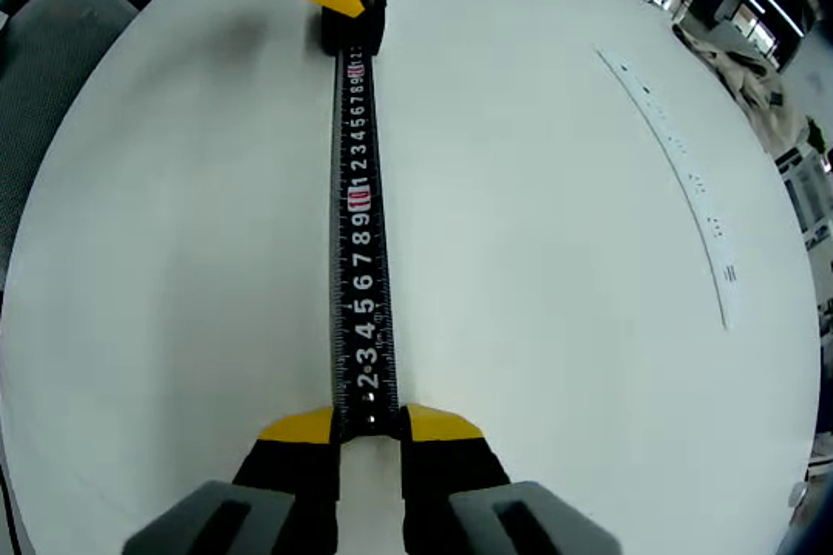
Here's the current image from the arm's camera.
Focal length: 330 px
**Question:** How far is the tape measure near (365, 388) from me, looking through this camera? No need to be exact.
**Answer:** About 4 inches

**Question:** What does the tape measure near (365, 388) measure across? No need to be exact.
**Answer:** About 1 inch

